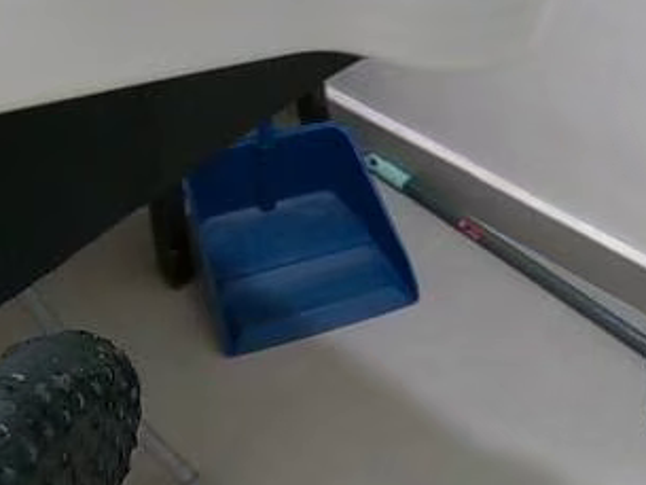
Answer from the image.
(1) Estimate how far from the lens pixel (356, 157) is. Use centimetres. Roughly is fine. Reply in plain English.
Solution: It's roughly 106 cm from the lens.
(2) what is distance of the broom handle seen at (526, 255) to the camera
Use centimetres. Roughly is fine. Reply in plain English.
Solution: Roughly 111 cm from the viewpoint.
(3) Estimate the true distance between pixel (359, 301) and the broom handle seen at (526, 255). Use centimetres. Roughly is fine. Reply in plain English.
Solution: Approximately 24 cm.
(4) Quick check: how far is pixel (551, 316) from pixel (100, 469), in centimetres? Roughly is fine. Reply in plain English.
Solution: It comes to 101 cm.
(5) Where along the depth axis is pixel (1, 462), counting from the camera, in centimetres? Roughly is fine. Reply in plain English.
Solution: Around 7 cm.
(6) From where this photo was taken, how far away is pixel (608, 303), in centimetres? Roughly is fine. Reply in plain English.
Solution: Looks like 106 cm.
